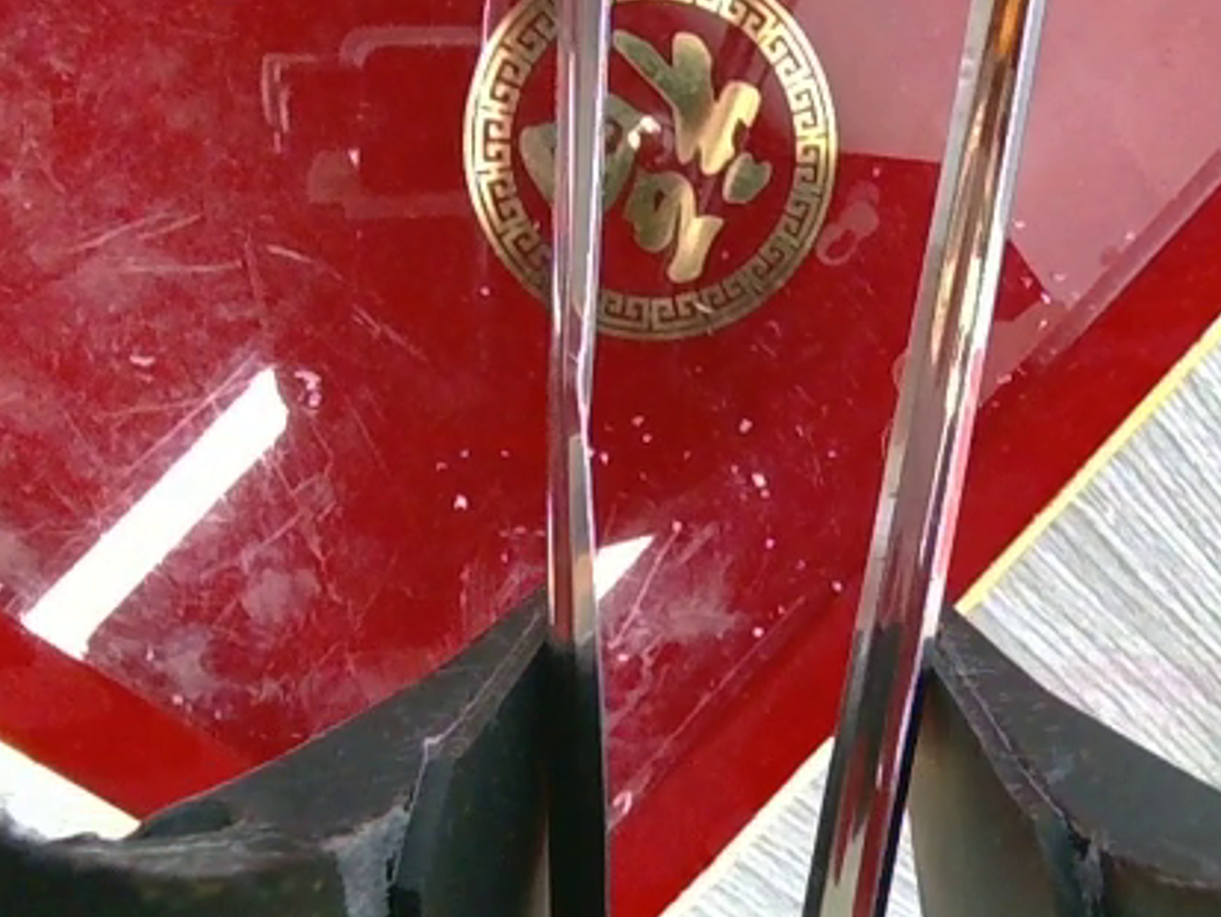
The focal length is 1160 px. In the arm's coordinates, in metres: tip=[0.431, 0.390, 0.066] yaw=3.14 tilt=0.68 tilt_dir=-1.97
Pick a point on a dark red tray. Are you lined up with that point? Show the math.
Dark red tray: pixel (184, 95)
Spot straight below the gripper: (673, 529)
Error right in the image ≈ -0.065 m
Error up in the image ≈ 0.065 m
Image right, in the arm's axes = (cos(yaw), sin(yaw)) = (cos(3.14), sin(3.14)) = (-1.000, 0.002)
Image up, in the arm's axes = (-sin(yaw), cos(yaw)) = (-0.002, -1.000)
Move = error right * image right + error up * image up = -0.065 * (-1.000, 0.002) + 0.065 * (-0.002, -1.000) = (0.065, -0.065) m
Goal = tip + move = (0.431, 0.390) + (0.065, -0.065) = (0.496, 0.325) m
Length of the move = sqrt(0.065^2 + (-0.065)^2) = 0.092 m
Lined up (within 0.02 m)? 0.092 >= 0.02, so no
